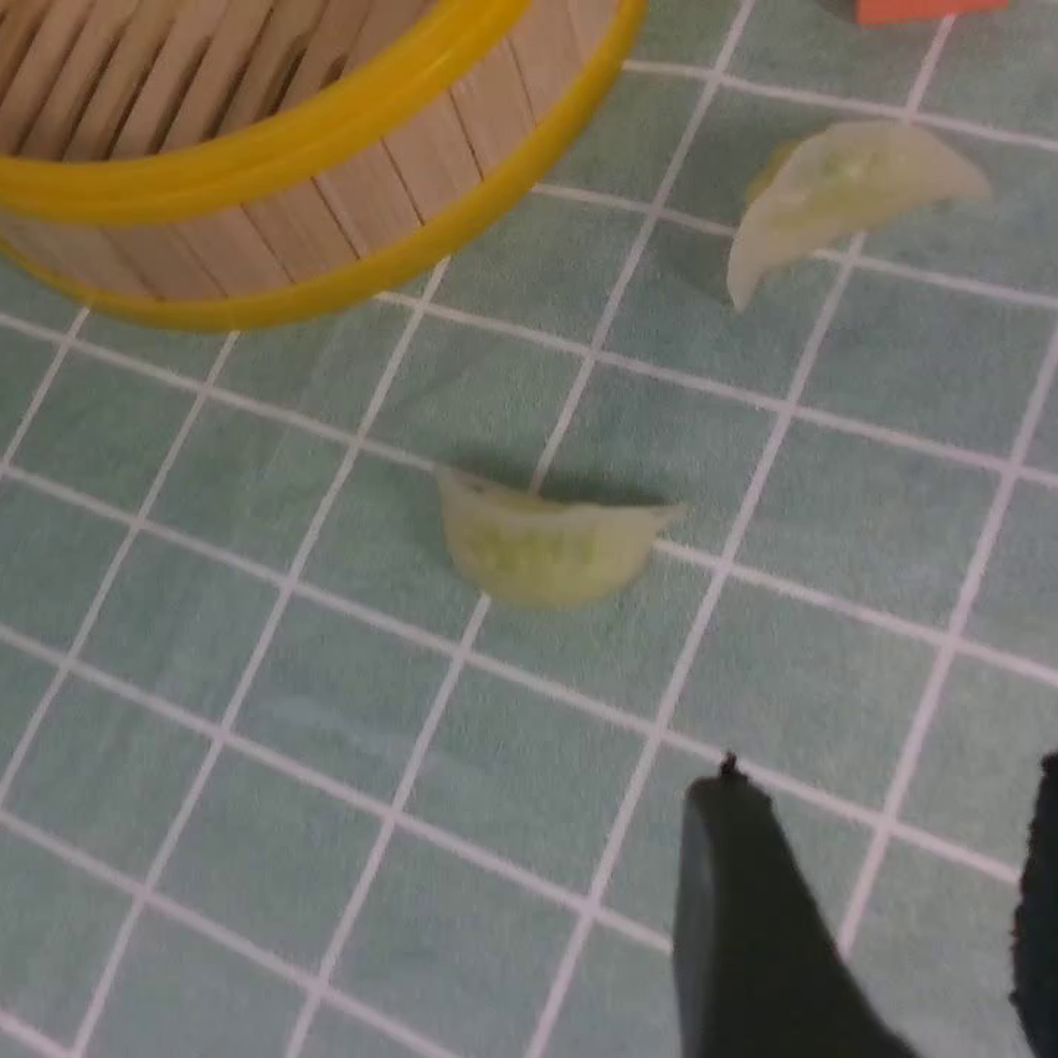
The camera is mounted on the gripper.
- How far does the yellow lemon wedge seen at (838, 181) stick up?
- ~0.026m
